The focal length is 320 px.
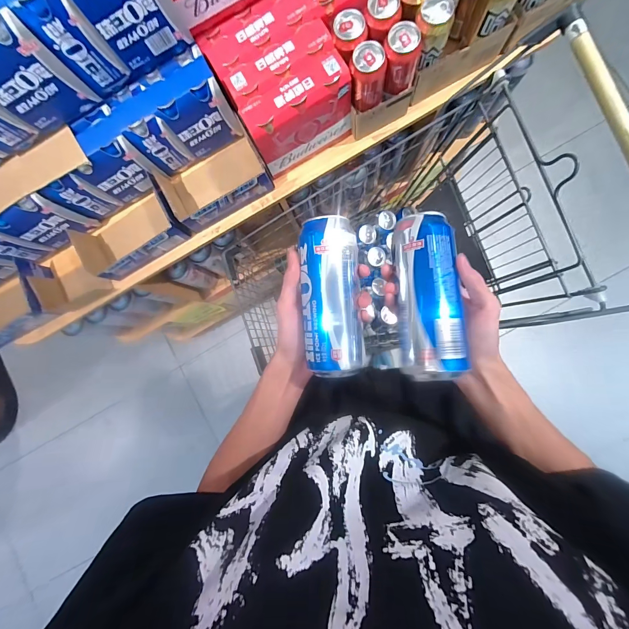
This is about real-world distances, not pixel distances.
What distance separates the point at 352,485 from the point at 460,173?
0.711 m

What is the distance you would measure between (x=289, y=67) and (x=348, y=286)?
464 millimetres

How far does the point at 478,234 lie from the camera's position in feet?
2.404

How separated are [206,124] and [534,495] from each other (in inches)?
30.05

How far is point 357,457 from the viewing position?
32.4 centimetres

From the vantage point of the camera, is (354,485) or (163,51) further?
(163,51)

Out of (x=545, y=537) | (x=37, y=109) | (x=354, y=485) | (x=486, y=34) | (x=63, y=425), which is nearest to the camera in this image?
(x=545, y=537)

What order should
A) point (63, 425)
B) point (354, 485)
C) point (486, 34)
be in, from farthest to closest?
1. point (63, 425)
2. point (486, 34)
3. point (354, 485)

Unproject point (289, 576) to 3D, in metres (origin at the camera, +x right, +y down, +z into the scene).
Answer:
(-0.017, 0.176, 0.215)

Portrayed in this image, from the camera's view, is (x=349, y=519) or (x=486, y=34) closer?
(x=349, y=519)

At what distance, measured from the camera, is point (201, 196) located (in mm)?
733

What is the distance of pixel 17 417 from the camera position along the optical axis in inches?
59.40

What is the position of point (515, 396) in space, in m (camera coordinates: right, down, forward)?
(0.217, 0.089, 0.343)

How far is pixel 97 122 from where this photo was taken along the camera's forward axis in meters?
0.582

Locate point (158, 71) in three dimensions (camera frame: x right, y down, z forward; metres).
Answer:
(-0.284, -0.442, 0.580)

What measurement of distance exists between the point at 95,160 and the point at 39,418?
1.549m

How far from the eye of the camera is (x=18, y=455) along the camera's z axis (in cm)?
157.7

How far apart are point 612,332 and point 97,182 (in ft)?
6.805

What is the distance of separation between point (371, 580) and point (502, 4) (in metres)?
0.841

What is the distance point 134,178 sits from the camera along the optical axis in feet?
2.182

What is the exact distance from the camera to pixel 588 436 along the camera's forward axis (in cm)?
174.2

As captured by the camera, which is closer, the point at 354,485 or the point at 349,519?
the point at 349,519

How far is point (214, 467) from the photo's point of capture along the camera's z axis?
0.386 metres
